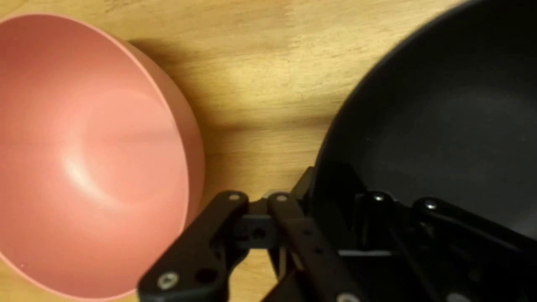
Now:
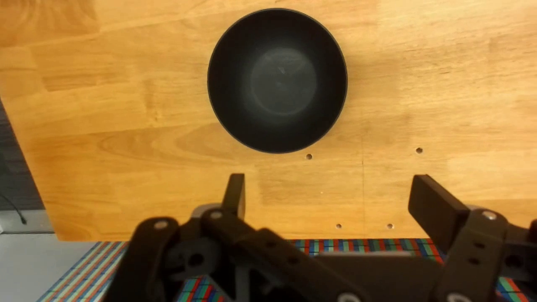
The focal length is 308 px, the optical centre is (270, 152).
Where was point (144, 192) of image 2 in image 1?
out of view
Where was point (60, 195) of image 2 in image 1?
out of view
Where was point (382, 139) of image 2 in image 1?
hidden
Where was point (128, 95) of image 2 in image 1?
out of view
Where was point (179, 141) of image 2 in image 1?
out of view
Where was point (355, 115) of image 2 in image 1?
hidden
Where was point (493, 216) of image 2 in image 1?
on the gripper
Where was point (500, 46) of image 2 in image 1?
out of view
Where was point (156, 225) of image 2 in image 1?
on the gripper
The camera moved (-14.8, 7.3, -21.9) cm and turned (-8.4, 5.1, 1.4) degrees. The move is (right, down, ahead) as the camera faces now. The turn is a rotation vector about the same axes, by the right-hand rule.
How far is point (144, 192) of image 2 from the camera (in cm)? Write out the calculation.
In image 1: out of view, so can't triangulate
Depth by eye ≈ 55.6 cm
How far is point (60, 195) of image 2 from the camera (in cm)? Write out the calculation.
In image 1: out of view, so can't triangulate
Depth by eye ≈ 58.7 cm
